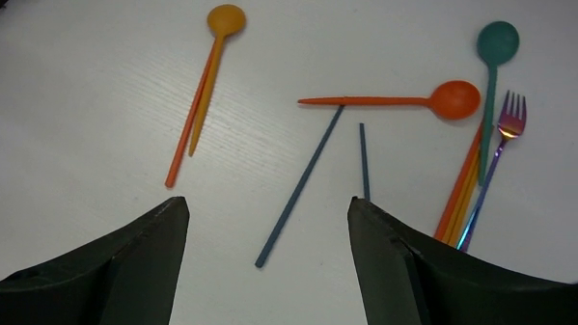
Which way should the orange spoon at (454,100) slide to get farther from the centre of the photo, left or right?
right
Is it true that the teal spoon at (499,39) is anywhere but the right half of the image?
no
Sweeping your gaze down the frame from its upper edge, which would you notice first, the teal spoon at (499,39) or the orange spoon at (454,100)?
the teal spoon
